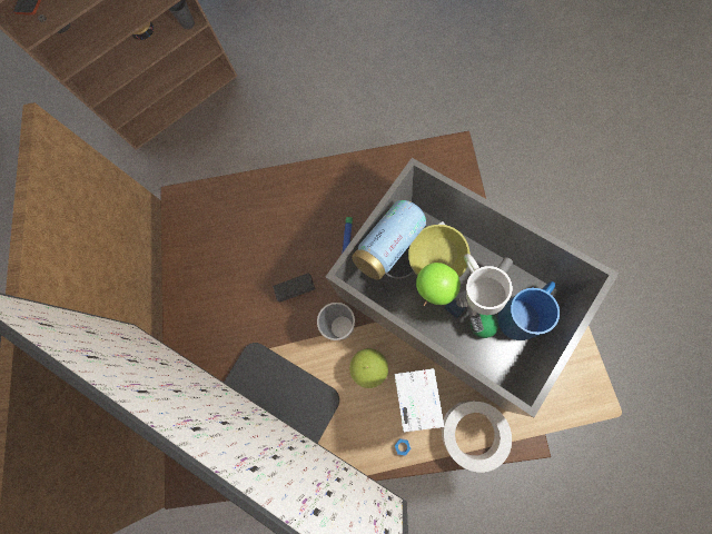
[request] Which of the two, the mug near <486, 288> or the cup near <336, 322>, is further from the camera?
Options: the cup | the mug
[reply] the cup
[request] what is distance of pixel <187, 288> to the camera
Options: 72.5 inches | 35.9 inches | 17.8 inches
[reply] 35.9 inches
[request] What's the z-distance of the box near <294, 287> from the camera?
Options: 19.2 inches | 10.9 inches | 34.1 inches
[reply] 34.1 inches
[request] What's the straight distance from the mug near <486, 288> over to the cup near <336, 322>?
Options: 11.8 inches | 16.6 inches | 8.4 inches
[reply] 11.8 inches
